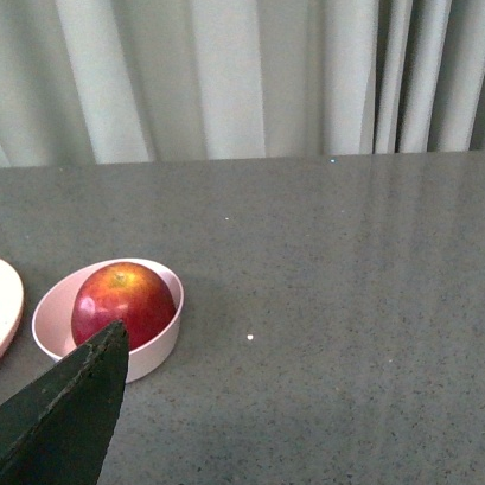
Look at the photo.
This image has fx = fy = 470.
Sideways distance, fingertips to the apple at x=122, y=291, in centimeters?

It's 13.2cm left.

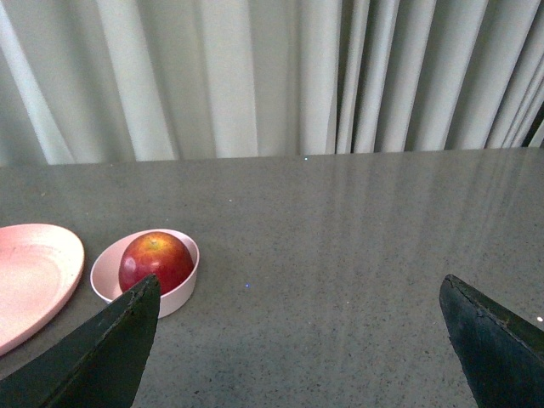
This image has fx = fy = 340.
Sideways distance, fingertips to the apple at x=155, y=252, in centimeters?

It's 13.2cm left.

